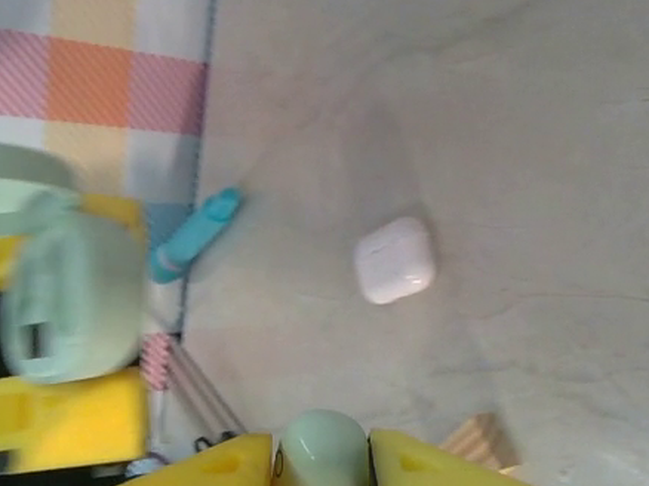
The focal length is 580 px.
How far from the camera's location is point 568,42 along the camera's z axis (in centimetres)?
26.7

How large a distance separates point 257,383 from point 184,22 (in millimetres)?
425

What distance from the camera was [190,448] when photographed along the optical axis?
693 mm

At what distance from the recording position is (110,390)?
0.15 m

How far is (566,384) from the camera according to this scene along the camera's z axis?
0.27m

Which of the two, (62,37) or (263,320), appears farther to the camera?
(62,37)

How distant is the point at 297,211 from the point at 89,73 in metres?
0.33

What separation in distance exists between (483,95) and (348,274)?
16.0cm

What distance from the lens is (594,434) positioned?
10.00 inches

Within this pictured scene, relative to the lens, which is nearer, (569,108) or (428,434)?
(569,108)

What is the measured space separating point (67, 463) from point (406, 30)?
0.31 m

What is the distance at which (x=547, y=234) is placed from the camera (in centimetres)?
27.6

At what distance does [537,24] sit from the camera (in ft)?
0.92

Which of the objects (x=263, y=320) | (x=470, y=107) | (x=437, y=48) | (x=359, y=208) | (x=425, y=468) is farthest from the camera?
(x=263, y=320)

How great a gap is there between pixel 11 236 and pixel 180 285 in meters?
0.59

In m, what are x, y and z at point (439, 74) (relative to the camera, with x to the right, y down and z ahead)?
(0.066, -0.097, 0.338)

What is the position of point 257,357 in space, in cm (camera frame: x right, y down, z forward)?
(-6.3, 10.6, 53.9)

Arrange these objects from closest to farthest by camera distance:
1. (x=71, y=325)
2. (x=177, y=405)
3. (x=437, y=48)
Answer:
1. (x=71, y=325)
2. (x=437, y=48)
3. (x=177, y=405)

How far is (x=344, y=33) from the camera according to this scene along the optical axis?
42.2 cm

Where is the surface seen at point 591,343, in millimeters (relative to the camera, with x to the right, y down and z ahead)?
(117, 44, 256)

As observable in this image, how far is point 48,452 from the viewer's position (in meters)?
0.15

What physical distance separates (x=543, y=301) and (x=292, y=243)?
246 mm

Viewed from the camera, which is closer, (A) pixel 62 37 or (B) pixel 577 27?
(B) pixel 577 27
